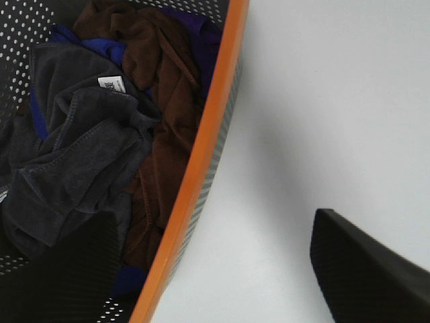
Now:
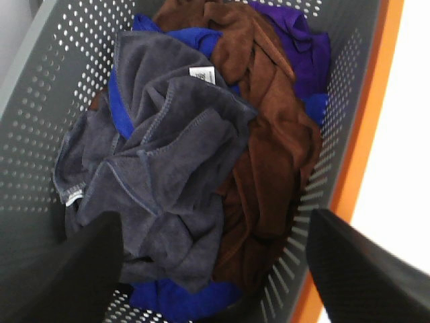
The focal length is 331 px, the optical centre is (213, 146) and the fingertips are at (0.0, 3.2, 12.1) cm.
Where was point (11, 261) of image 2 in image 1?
out of view
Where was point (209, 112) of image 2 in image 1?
[105, 123]
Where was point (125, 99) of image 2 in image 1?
[41, 108]
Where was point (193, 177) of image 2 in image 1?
[96, 181]
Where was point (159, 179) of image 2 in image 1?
[58, 186]
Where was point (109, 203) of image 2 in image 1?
[28, 203]
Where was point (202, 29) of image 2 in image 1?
[108, 41]
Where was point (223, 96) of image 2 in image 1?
[130, 103]
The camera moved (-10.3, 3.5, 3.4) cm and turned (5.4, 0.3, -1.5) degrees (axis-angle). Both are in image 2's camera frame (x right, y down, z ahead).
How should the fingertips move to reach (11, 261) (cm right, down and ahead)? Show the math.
Match in image 1: out of view, so can't triangulate
Estimated depth ≈ 29.5 cm
Right of the camera ≈ -17.8 cm
Down from the camera ≈ 10.1 cm
Offset = (right, down, depth) − fingertips = (-17.8, 10.1, 29.5) − (0.0, 3.2, 12.1) = (-17.8, 6.9, 17.4) cm
Between the fingers? no
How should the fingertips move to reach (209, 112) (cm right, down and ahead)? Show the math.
Match in image 1: (105, 123)
Lens distortion: small
Corrected for the turn = (105, 123) rotated by (-5.4, -0.3, 1.5) degrees = (104, 151)
Disparity in x = 104 − 209 = -105 px
Pixels from centre = 104 − 213 = -109 px
Depth = (focal length × move right − pixels from centre × move ahead) ÷ disparity = (331 × (-10.3) − (-109) × 3.4) ÷ (-105) = (-3409.3 − (-370.6)) ÷ (-105) = -3038.7 ÷ (-105) = 28.9 cm
Right of the camera = (x − centre x) × depth ÷ focal length = (209 − 213) × 28.9 ÷ 331 = -0.3 cm
Down from the camera = (y − centre y) × depth ÷ focal length = (112 − 146) × 28.9 ÷ 331 = -3.0 cm
Offset = (right, down, depth) − fingertips = (-0.3, -3.0, 28.9) − (0.0, 3.2, 12.1) = (-0.3, -6.2, 16.8) cm
Between the fingers? no
